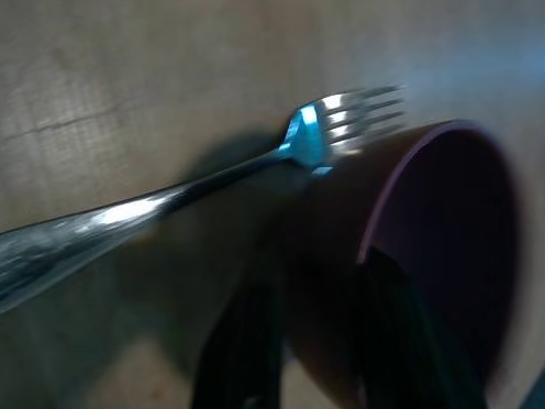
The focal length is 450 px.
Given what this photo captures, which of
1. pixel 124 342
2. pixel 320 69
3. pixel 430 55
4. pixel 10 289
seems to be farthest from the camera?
pixel 430 55

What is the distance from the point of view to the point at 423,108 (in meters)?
0.218

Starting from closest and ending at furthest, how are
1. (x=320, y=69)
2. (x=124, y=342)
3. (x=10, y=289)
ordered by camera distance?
1. (x=10, y=289)
2. (x=124, y=342)
3. (x=320, y=69)

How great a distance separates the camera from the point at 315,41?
16.5 cm

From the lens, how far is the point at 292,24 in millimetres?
157

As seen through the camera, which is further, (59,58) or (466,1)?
(466,1)

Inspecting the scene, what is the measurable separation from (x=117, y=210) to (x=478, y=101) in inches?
8.81

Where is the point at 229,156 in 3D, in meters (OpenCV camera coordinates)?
(-0.014, -0.015, 0.143)

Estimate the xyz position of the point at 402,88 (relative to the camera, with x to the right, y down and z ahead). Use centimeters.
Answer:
(5.9, -5.3, 20.4)

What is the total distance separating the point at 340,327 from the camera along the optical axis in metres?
0.094

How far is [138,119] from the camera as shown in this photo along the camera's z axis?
12.0 cm

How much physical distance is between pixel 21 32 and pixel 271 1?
8.1 centimetres

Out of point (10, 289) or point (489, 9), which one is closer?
point (10, 289)

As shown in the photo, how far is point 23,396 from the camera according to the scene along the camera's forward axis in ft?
0.361

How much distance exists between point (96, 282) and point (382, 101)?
5.41 inches

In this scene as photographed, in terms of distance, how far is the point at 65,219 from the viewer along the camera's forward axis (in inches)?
4.33

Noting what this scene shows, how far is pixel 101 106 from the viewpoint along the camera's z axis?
0.113 m

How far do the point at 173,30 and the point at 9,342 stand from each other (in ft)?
0.301

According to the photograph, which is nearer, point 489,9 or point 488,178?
point 488,178

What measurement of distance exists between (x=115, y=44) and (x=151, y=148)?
1.11 inches

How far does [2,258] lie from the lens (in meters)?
0.101

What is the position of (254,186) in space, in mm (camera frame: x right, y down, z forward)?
(-6, -6, 154)

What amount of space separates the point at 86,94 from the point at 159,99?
21mm
